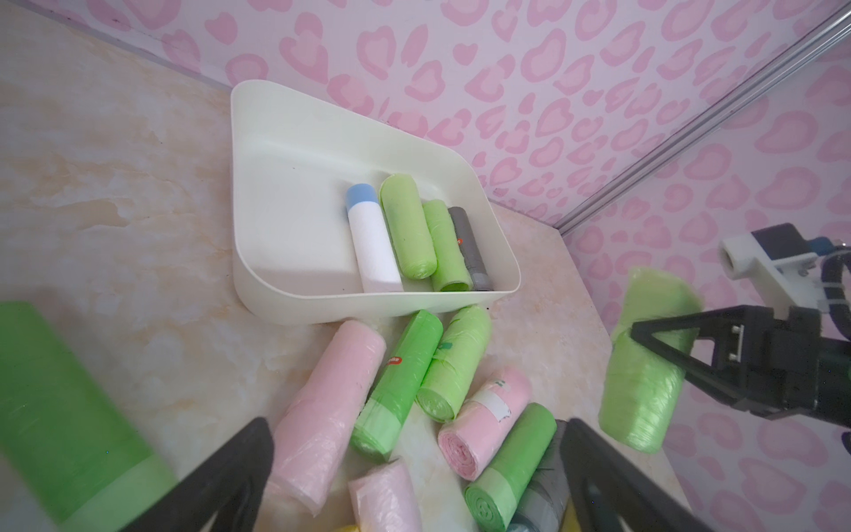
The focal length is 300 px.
[request] Along the tool's pointing axis, how far past the tip is the green roll near (492,495)?
[reply] 9.5 cm
[request] What is the depth gap between the gripper fingertips and the pink roll near (317,424), along the approach direction only?
[reply] 8.7 cm
[request] so is the green roll near (492,495) left of the tool tip or what
[reply] nope
[request] up or down in the cam view to aim at the green roll near (492,495)
[reply] down
[request] How much do the fingers need to go left or right to get in line with the pink roll near (317,424)?
[reply] left by 7.4 cm
